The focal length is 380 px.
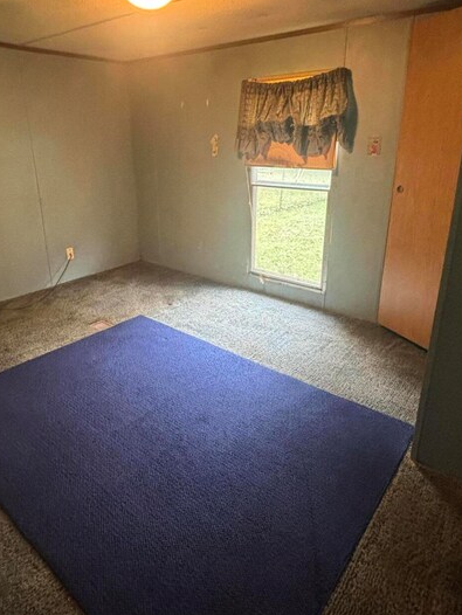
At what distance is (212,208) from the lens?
390 cm

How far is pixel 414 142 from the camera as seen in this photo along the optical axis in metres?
2.60

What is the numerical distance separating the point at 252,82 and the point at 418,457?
3.03 m

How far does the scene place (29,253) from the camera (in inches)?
146

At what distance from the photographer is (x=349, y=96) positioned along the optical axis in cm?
280

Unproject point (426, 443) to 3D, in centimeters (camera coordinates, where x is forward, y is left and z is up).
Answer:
(194, -92, -62)

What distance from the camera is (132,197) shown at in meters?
4.51

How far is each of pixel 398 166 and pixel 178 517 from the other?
2629 mm

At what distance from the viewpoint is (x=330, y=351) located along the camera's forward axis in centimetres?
293

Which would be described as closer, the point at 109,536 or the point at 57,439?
the point at 109,536

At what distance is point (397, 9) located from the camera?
2419 millimetres

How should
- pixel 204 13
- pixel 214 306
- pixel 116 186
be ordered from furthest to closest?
pixel 116 186 > pixel 214 306 > pixel 204 13

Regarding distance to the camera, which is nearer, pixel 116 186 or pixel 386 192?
pixel 386 192

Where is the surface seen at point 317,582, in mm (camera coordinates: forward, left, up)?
(1513, -304, -967)

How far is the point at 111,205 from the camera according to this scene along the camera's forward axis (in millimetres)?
4308

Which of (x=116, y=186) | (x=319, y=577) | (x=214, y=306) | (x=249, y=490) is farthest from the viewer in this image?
(x=116, y=186)

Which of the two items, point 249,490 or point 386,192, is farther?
point 386,192

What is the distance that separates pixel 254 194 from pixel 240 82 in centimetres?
101

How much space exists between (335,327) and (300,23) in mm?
2388

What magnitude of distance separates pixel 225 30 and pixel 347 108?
1.15 meters

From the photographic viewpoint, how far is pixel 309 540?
5.41 ft

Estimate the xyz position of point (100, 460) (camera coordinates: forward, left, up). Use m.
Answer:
(1.98, 0.66, -0.74)

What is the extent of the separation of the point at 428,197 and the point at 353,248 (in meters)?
0.73
